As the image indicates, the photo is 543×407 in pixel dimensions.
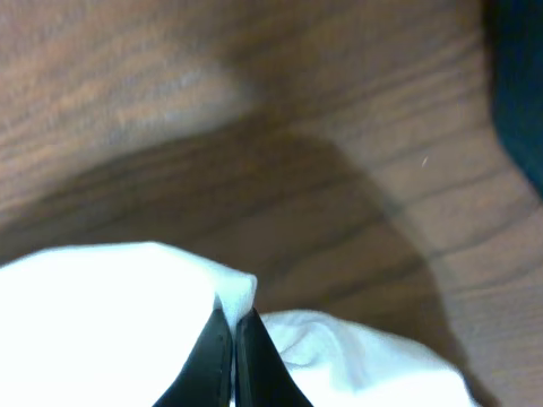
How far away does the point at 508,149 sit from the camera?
0.13m

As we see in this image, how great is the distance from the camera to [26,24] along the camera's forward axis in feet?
0.38

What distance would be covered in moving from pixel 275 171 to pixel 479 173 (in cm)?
7.0

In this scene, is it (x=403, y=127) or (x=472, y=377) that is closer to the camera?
(x=403, y=127)

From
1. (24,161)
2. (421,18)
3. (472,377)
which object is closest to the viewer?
(421,18)

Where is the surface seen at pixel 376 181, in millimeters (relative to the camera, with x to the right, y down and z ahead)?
(37, -8, 135)

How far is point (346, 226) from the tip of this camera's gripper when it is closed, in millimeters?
67

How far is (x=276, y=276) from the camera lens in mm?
153

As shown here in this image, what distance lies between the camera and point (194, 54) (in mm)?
119

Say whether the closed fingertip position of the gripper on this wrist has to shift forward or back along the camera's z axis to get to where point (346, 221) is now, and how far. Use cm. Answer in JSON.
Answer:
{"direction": "forward", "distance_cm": 4.8}

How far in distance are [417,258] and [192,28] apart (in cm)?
11.7

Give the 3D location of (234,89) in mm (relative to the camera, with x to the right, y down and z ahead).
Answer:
(-13, -38, 123)

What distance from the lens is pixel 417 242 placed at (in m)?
0.14

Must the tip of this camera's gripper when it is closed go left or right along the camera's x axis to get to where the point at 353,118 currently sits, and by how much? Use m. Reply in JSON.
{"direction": "right", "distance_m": 0.037}

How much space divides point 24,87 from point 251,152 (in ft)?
0.28

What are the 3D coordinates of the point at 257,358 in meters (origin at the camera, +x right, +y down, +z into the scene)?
(-0.003, 0.029, 0.067)

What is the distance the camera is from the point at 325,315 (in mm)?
159

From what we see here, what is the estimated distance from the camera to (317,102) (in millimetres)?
124

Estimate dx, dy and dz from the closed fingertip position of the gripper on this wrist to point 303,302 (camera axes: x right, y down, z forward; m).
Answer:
(0.023, 0.008, 0.064)

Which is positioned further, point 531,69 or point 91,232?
point 91,232

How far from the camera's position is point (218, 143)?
131 mm

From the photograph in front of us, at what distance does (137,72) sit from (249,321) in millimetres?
91

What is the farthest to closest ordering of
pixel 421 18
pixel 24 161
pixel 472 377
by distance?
pixel 472 377
pixel 24 161
pixel 421 18

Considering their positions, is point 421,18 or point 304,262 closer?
point 421,18

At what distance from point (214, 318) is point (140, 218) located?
7.4 cm

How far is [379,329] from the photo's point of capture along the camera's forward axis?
0.534 ft

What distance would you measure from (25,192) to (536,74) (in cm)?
18.2
